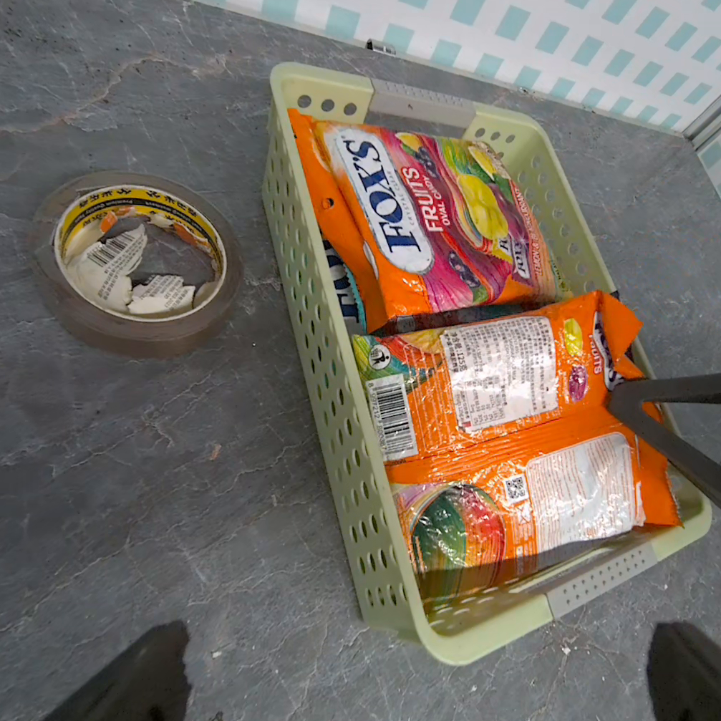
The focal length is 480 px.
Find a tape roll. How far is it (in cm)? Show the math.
Position in the image: (145, 335)
Edge pixels: (112, 350), (156, 176)
Size in pixels = √((156 − 112)² + (350 − 176)²) = 179 px
True size ≈ 9.9 cm
Depth = focal length × true size ÷ size in pixels = 480 × 9.9 ÷ 179 = 26.5 cm
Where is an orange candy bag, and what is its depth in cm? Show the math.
Position in the image: (560, 484)
Edge pixels: (516, 432), (553, 562)
Size in pixels = √((553 − 516)² + (562 − 432)²) = 135 px
True size ≈ 6.8 cm
Depth = focal length × true size ÷ size in pixels = 480 × 6.8 ÷ 135 = 24.2 cm
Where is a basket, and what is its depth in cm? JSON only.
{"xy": [465, 627], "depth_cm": 19.9}
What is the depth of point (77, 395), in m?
0.237
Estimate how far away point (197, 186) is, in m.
0.310
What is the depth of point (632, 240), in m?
0.534
